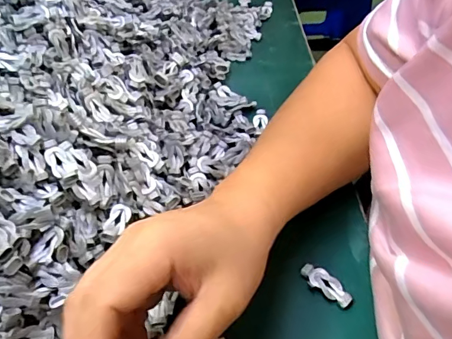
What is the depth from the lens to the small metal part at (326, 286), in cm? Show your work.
Edges: (301, 268), (352, 302)
Physical size across the line of sight: about 4.2 cm
Size in the image = sqrt((352 - 301)^2 + (302 - 268)^2) = 61 px
Focal length: about 430 px
Depth = focal length * physical size / size in the image = 430 * 4.2 / 61 = 29.6 cm
